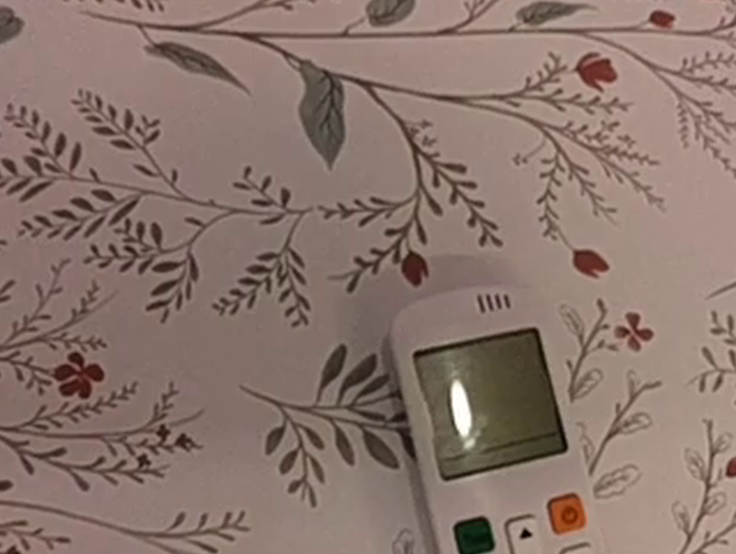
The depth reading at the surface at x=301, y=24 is 26.7 centimeters.
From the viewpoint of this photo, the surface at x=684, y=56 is 27.6 centimeters away.
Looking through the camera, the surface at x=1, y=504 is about 21.3 centimeters away.
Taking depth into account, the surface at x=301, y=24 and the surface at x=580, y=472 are 17.5 centimeters apart.
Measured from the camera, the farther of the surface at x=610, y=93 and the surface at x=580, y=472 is the surface at x=610, y=93.
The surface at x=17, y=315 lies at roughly 23.1 centimeters from the camera.
